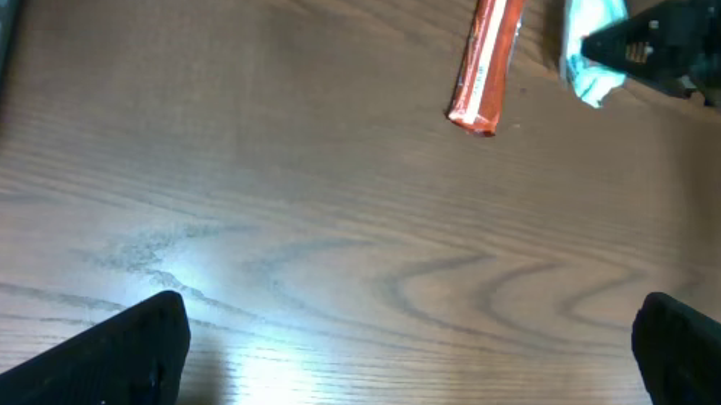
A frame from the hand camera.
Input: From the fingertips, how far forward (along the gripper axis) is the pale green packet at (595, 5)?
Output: I'd say 370 mm.
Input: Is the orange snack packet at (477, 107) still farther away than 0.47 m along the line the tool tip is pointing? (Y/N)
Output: N
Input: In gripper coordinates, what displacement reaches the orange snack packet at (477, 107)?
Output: It's 65 mm to the right, 84 mm down and 345 mm forward.
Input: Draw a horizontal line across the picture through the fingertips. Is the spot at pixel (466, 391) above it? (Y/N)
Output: N.
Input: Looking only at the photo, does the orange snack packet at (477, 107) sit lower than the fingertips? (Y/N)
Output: N.
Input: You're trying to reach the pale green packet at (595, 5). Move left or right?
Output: That's right.
